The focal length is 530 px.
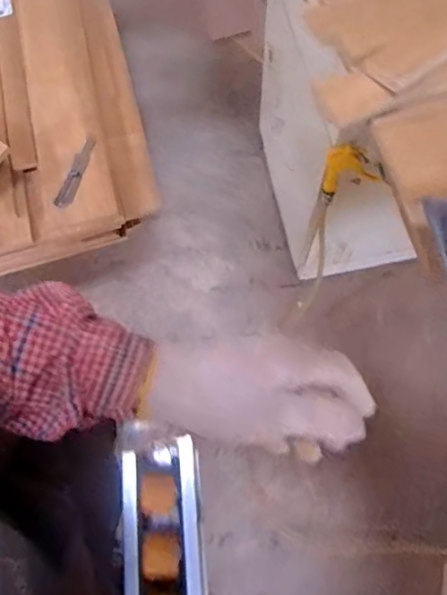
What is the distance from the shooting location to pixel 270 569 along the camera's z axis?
1216 millimetres

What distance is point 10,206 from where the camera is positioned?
0.990m

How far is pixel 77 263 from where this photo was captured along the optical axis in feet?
4.430

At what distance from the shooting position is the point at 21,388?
372 mm

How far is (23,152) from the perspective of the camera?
1.053 meters

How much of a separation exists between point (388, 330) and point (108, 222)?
718 mm

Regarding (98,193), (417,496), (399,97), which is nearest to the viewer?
(399,97)

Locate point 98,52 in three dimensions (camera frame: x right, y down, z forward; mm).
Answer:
(-275, -539, 1077)

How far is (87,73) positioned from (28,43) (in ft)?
0.527

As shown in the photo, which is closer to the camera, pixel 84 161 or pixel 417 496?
pixel 84 161

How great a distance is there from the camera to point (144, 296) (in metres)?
1.373

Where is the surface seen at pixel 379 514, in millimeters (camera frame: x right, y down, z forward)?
(307, 409, 1191)

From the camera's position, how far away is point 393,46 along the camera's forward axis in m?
0.554

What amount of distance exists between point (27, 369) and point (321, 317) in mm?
968

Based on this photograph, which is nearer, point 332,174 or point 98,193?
point 332,174

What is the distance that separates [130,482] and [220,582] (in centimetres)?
88.2

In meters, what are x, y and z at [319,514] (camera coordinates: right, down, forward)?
(0.194, 0.423, 1.227)

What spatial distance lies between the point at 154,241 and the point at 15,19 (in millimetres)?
629

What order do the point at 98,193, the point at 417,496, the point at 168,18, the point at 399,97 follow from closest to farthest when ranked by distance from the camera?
the point at 399,97 < the point at 98,193 < the point at 417,496 < the point at 168,18

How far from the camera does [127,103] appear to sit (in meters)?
1.076

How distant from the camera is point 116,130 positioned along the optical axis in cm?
104.9

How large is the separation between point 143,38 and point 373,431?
1.326 m

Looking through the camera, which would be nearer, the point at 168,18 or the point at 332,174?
the point at 332,174
